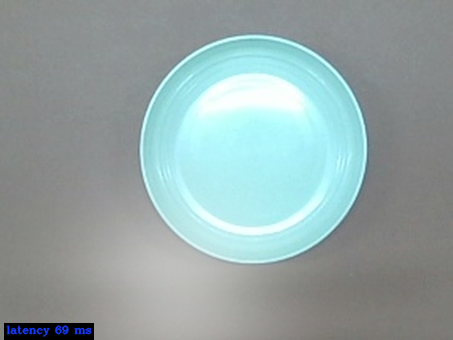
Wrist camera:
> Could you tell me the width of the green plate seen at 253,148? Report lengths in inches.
Around 8 inches.
